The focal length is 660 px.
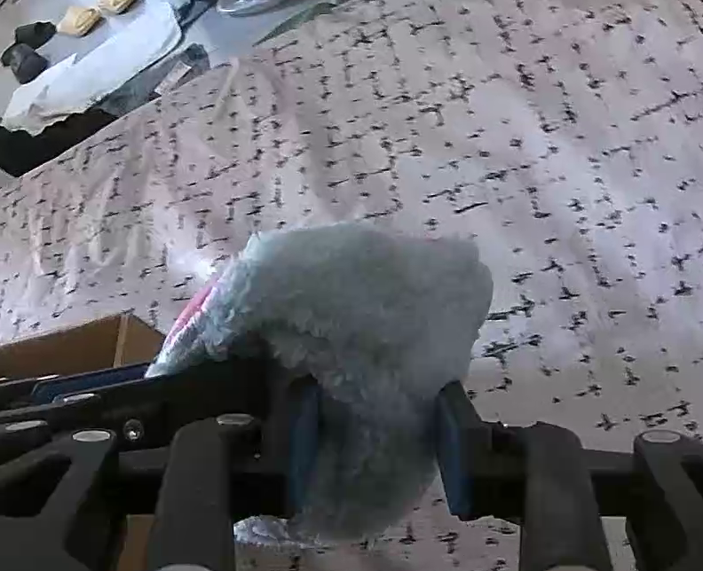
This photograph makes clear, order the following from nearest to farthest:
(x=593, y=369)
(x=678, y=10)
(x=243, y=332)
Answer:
(x=243, y=332)
(x=593, y=369)
(x=678, y=10)

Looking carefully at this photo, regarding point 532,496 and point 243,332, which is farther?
point 243,332

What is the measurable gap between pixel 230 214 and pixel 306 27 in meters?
0.205

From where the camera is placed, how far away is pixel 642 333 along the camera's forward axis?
1.059 feet

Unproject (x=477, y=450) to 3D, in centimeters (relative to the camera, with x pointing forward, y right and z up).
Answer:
(9.7, 1.9, -2.5)

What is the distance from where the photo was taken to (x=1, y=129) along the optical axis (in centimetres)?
178.1

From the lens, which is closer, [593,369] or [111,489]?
[111,489]

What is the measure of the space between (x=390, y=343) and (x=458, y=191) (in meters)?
0.296

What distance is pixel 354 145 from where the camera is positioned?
19.08 inches

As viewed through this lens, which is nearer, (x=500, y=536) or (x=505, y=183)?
(x=500, y=536)

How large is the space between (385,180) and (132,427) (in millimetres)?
342

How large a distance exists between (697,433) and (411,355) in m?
0.213

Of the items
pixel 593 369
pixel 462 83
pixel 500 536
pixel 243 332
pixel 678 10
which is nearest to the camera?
pixel 243 332

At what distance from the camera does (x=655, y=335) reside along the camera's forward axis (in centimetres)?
31.8

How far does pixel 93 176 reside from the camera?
60.9 centimetres

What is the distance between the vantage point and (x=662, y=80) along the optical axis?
37.9 centimetres

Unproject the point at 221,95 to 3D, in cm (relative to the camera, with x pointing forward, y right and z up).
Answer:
(58.1, -12.0, 17.3)

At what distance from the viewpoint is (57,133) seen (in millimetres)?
1547

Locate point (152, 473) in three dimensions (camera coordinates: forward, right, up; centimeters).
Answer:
(8.9, -2.8, -2.7)

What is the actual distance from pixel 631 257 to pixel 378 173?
0.190 m

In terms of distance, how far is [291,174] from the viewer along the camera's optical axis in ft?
1.611

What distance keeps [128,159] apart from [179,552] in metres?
0.589

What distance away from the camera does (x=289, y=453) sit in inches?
3.88
